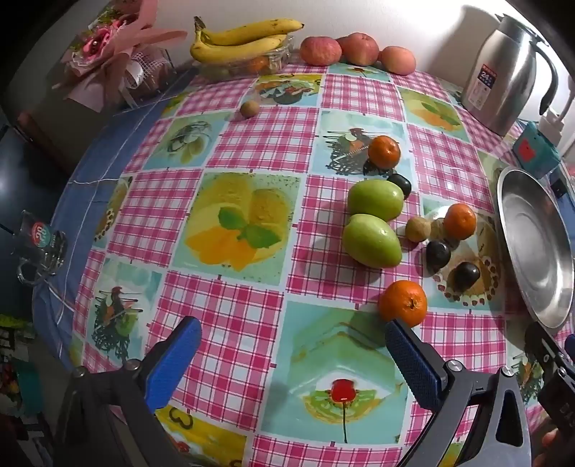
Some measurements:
1. Is the spot at pixel (358, 403) less than 7 centimeters out from the lens?
[A] No
[B] Yes
[A] No
2. Distance from camera: which is greater, the spot at pixel (268, 439) or the spot at pixel (355, 157)?
[A] the spot at pixel (268, 439)
[B] the spot at pixel (355, 157)
[B] the spot at pixel (355, 157)
3. Estimate the depth separation of the spot at pixel (235, 291) relative to the spot at pixel (433, 369).
[A] 13 centimeters
[B] 59 centimeters
[C] 27 centimeters
[A] 13 centimeters
4. How far is the spot at pixel (118, 315) located from the spot at pixel (355, 157)?
[A] 13 centimeters
[B] 51 centimeters
[C] 21 centimeters
[D] 33 centimeters
[D] 33 centimeters
